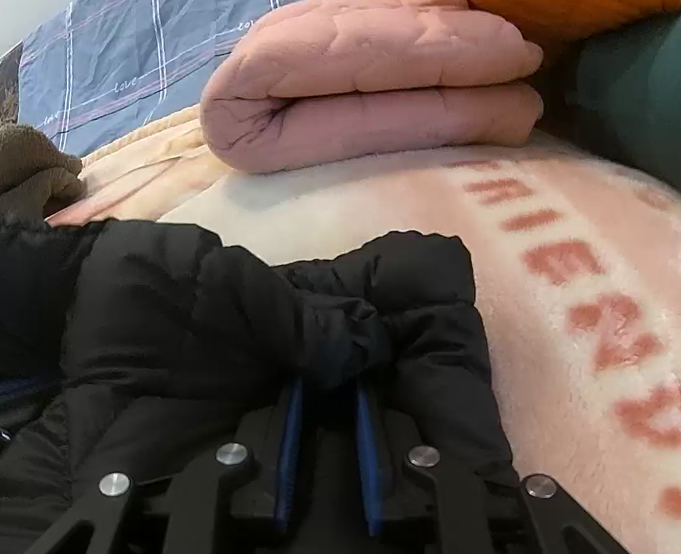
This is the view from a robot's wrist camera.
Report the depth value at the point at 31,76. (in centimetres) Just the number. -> 78.4
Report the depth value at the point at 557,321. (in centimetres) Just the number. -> 12.0
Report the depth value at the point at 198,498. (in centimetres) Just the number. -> 6.3
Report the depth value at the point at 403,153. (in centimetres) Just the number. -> 24.4
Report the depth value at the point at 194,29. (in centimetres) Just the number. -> 75.3
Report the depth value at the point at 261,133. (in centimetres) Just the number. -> 23.4
